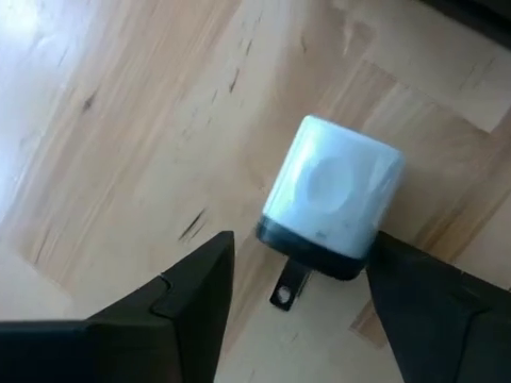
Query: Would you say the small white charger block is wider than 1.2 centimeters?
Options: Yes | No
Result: Yes
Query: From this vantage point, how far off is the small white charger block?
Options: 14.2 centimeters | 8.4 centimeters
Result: 8.4 centimeters
